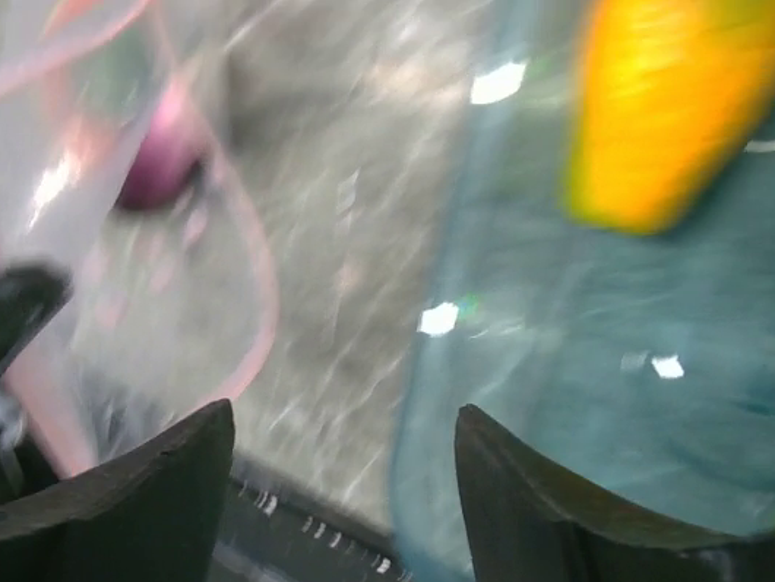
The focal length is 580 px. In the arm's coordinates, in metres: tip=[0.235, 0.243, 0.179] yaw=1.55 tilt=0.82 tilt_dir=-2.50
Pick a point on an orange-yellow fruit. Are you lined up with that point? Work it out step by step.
Orange-yellow fruit: at (682, 75)
Going straight down, the gripper lands at: (541, 311)
Gap right in the image ≈ 0.057 m
Gap up in the image ≈ 0.093 m
Image right, in the arm's axes = (cos(yaw), sin(yaw)) = (cos(1.55), sin(1.55)) = (0.021, 1.000)
Image up, in the arm's axes = (-sin(yaw), cos(yaw)) = (-1.000, 0.021)
Move = gap right × image right + gap up × image up = 0.057 × (0.021, 1.000) + 0.093 × (-1.000, 0.021) = (-0.092, 0.059) m
Goal = tip + move = (0.235, 0.243) + (-0.092, 0.059) = (0.143, 0.302) m
Distance to move = √((-0.092)² + 0.059²) = 0.109 m
Lined up (within 0.02 m)? 0.109 ≥ 0.02, so no
